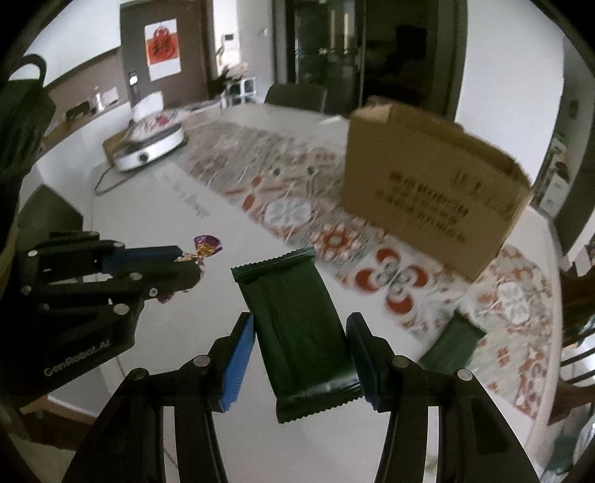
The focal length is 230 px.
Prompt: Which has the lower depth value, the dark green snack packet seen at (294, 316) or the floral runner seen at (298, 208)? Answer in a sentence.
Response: The nearer one is the dark green snack packet.

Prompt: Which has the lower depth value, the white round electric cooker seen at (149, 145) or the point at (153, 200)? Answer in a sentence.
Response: The nearer one is the point at (153, 200).

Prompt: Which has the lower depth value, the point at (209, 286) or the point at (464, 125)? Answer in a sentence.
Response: The nearer one is the point at (209, 286).

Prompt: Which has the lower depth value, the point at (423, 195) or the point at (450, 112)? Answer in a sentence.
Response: The nearer one is the point at (423, 195).

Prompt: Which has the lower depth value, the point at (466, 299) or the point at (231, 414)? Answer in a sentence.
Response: The nearer one is the point at (231, 414).

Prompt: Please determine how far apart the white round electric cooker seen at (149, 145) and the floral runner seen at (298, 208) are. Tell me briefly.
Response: Approximately 49.5cm.

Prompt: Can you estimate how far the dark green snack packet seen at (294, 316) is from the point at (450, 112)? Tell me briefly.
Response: Roughly 145.3cm.

